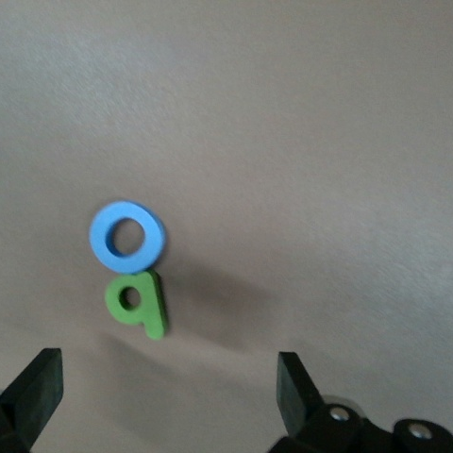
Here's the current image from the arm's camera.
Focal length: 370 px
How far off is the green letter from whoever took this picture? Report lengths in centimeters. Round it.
18

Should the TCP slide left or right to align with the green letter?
left

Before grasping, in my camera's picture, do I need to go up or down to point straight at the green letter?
up

